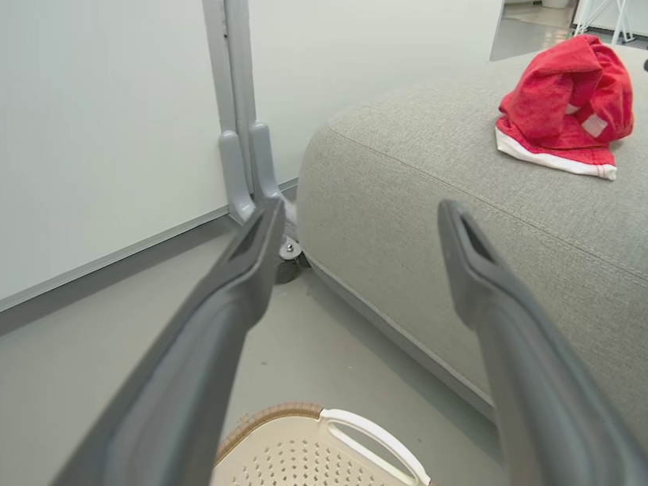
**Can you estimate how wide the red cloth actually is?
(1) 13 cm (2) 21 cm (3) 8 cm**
1

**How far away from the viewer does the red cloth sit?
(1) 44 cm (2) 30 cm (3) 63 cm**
1

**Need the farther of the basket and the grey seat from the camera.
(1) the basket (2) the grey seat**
1

